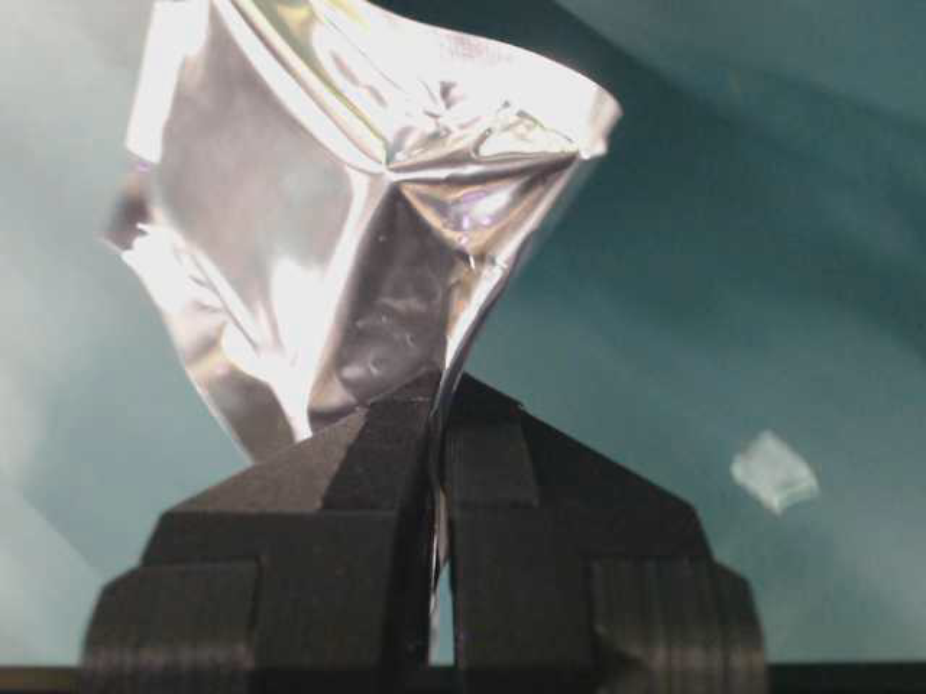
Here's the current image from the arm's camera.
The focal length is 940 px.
**Question:** What would you say the width of the small pale scrap is (metres)?
**Answer:** 0.015

